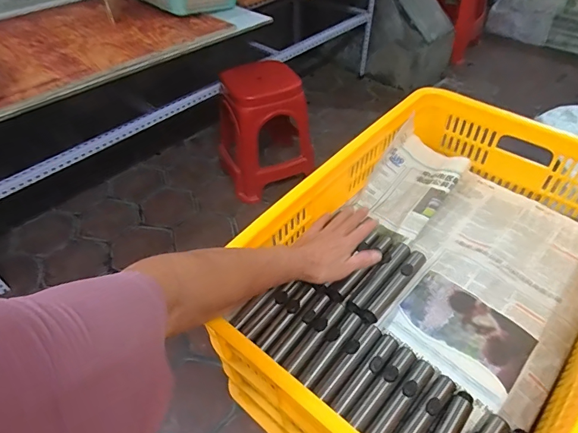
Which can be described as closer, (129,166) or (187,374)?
(187,374)

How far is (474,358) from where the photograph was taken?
554mm

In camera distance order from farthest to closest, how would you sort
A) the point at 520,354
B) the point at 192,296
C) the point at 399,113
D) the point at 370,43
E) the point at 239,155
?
the point at 370,43 → the point at 239,155 → the point at 399,113 → the point at 520,354 → the point at 192,296

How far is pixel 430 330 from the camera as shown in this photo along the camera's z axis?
0.583 m

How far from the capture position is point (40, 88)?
0.962 m

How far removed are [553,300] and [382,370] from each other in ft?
0.967

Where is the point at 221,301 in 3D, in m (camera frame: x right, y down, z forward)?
(-0.073, 0.092, 0.445)

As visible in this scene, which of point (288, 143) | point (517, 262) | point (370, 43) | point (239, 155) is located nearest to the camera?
point (517, 262)

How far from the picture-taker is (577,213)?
717mm

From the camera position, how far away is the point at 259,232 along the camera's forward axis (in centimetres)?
57.0

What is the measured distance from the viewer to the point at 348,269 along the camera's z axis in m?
0.600

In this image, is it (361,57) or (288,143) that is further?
(361,57)

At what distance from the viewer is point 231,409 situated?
3.431ft

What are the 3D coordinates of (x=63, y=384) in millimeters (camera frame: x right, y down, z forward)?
(-116, 87, 213)

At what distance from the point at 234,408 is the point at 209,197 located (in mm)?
939

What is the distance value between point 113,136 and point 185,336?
0.692m

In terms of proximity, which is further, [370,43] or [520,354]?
[370,43]

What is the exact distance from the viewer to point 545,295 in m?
0.620

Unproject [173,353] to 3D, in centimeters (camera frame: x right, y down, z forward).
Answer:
(-33.2, 39.2, 118.8)

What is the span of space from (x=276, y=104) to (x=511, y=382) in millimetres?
1146

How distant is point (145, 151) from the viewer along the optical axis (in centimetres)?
175.0

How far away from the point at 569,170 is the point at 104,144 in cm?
127.4

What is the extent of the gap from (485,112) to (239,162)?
3.444 feet
